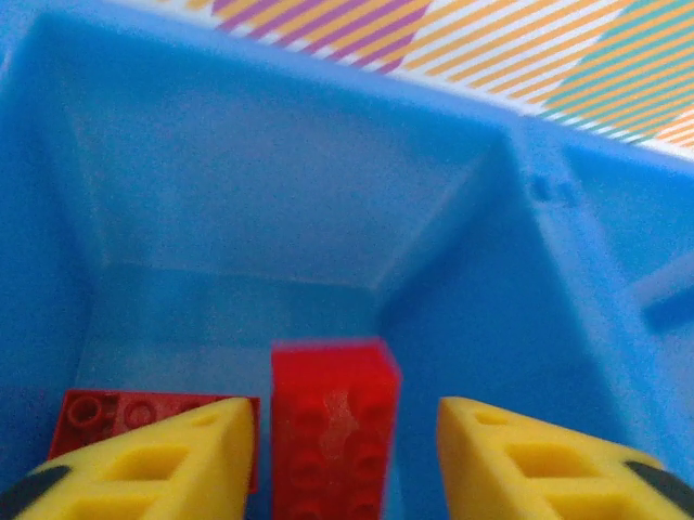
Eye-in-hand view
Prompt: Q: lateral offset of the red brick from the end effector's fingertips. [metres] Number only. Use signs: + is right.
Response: -0.002

